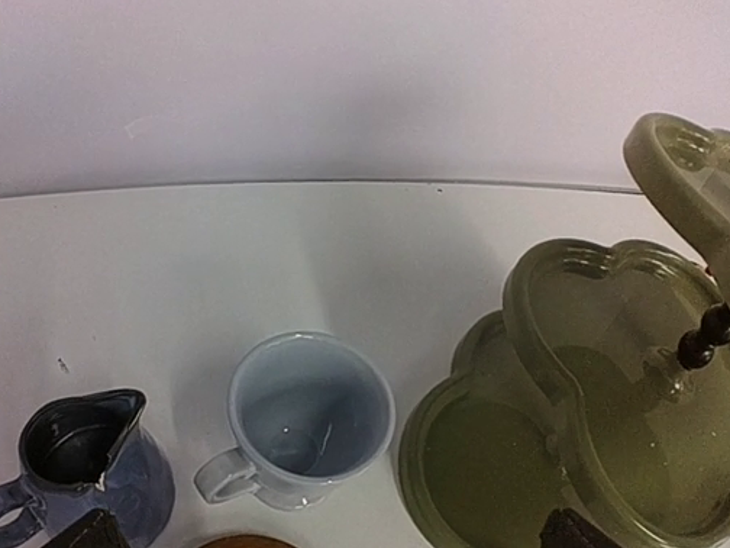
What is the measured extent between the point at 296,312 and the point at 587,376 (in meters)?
0.232

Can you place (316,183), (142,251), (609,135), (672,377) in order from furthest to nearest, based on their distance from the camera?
(609,135)
(316,183)
(142,251)
(672,377)

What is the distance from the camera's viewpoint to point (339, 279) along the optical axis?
1.427ft

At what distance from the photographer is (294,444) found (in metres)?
0.301

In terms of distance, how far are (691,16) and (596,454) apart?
613 mm

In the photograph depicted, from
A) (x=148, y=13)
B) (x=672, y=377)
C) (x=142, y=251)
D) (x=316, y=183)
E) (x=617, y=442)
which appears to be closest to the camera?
(x=617, y=442)

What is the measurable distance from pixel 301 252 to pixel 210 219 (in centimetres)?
9.2

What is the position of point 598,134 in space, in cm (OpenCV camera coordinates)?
(33.0, -19.7, 62.6)

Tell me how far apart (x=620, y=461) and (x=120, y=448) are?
0.826ft

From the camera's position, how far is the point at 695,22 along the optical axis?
1.672 feet

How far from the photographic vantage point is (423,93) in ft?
1.629

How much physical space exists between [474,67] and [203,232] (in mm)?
326

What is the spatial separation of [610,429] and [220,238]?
346 mm

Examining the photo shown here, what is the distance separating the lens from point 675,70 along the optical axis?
571mm

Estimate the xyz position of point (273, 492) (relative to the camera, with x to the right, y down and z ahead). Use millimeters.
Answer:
(-53, 127, 266)

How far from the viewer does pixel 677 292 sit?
1.077 feet

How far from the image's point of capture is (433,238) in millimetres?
504

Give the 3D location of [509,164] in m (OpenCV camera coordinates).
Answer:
(0.190, -0.144, 0.621)

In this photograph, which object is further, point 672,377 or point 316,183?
point 316,183

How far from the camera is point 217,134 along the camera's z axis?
1.502ft

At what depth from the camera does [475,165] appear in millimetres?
606

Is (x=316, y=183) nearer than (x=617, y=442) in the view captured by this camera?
No

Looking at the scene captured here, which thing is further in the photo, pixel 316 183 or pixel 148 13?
pixel 316 183
